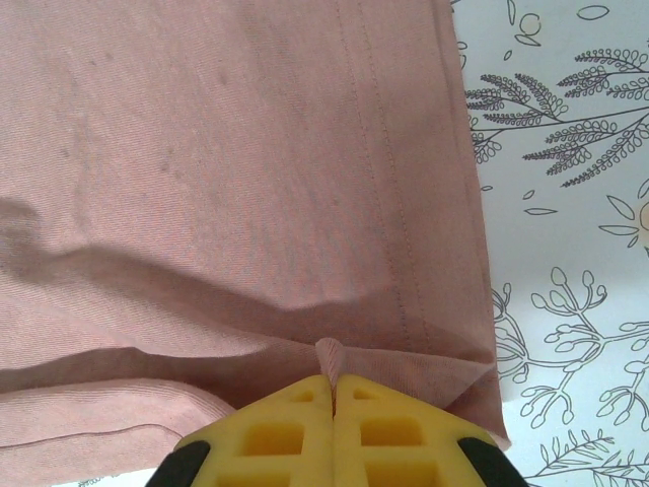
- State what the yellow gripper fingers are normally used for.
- They are used for grasping and holding objects.
- which one closer to camera, the spot at pixel <118, 469> or the spot at pixel <403, 366>?
- The spot at pixel <403, 366>
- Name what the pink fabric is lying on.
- A white surface printed with plant drawings.
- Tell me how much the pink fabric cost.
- Can't tell from the photo.
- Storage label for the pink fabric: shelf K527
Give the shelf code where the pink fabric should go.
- The pink fabric should go on shelf K527.
